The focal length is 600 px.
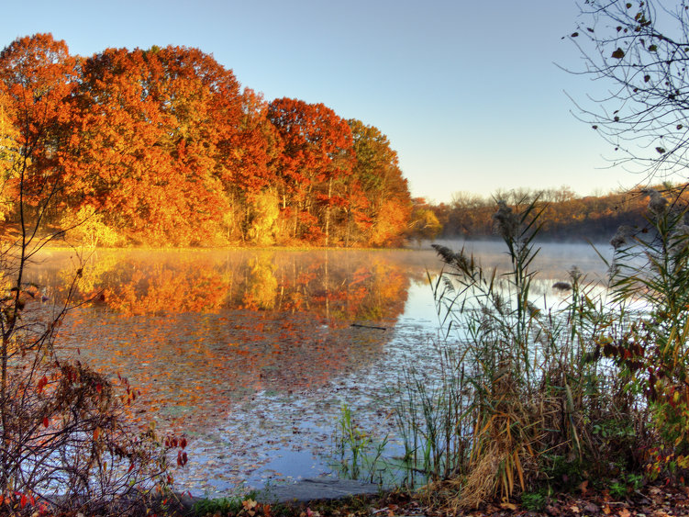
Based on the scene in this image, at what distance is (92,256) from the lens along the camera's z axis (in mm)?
26619

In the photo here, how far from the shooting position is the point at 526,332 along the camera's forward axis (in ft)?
16.1

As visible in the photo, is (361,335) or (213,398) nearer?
(213,398)

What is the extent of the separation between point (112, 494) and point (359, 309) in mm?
11362

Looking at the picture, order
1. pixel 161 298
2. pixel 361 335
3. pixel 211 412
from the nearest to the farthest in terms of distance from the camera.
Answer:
pixel 211 412 → pixel 361 335 → pixel 161 298

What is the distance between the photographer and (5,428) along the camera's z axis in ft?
12.4

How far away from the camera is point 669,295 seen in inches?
184

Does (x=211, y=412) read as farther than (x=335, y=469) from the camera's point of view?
Yes

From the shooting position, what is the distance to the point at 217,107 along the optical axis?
33224mm

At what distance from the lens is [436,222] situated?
52.1m

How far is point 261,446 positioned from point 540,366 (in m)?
2.69

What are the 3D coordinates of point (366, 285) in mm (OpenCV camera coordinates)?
(742, 906, 20862)

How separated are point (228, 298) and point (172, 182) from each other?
1534cm

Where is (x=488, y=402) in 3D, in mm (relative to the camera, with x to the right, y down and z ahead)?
(1073, 1074, 4595)

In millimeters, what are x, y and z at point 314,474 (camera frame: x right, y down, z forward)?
(-267, 1856, 5260)

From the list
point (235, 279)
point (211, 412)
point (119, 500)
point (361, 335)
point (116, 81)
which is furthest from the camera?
point (116, 81)

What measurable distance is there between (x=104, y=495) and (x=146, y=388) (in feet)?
12.1

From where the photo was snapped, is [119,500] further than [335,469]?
No

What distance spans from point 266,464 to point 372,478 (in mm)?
953

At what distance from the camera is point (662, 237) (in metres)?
5.01

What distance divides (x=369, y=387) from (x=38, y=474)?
436cm

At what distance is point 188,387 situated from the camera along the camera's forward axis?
7.72 metres

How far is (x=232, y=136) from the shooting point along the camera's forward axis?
34.5m
